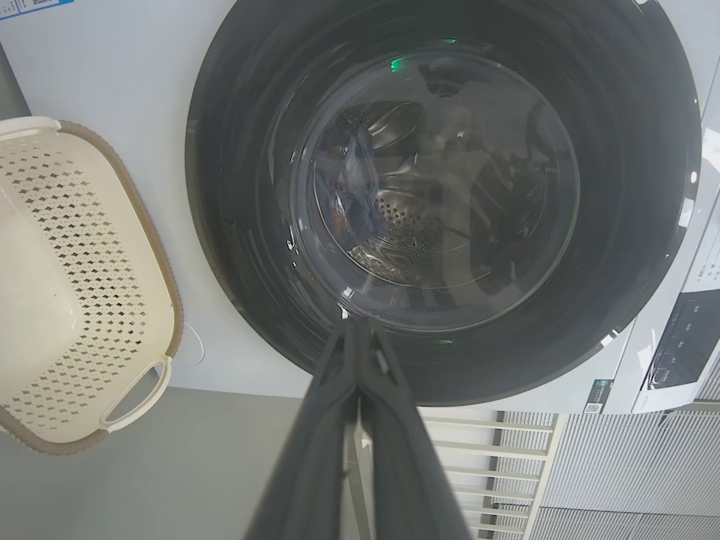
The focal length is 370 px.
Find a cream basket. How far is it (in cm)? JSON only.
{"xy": [36, 306], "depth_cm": 42.8}
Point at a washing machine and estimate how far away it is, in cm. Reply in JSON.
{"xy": [483, 173], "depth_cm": 36.9}
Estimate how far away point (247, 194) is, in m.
0.365
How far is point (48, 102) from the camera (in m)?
0.387
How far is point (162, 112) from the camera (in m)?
0.373
